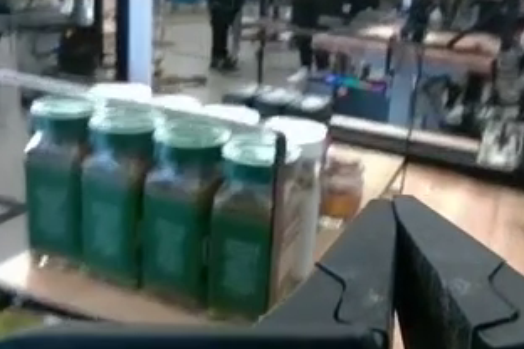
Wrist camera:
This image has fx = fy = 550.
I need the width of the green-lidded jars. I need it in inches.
Approx. 1.5 inches.
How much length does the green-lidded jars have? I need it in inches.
Approx. 3.9 inches.
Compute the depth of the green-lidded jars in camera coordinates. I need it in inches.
Approx. 11.8 inches.
